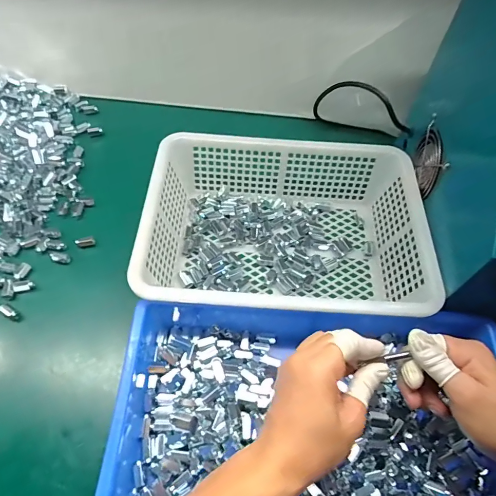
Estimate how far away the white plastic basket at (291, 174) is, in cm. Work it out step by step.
Endpoints: (127, 266), (444, 287)
True size ≈ 38.8 cm
Apparent size = √((444 - 127)² + (287 - 266)²) = 318 px
Focal length ≈ 380 px
Depth = focal length · true size / apparent size = 380 · 38.8 / 318 = 46.4 cm
